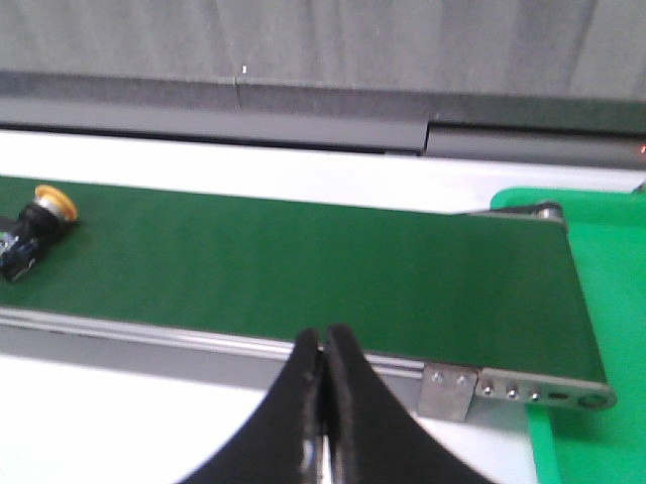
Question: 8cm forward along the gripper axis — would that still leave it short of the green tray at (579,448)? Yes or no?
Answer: Yes.

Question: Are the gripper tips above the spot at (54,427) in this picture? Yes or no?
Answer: Yes.

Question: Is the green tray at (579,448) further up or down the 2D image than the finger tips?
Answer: Down.

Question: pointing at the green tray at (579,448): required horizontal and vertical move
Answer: 17.4cm to the right; 19.0cm down.

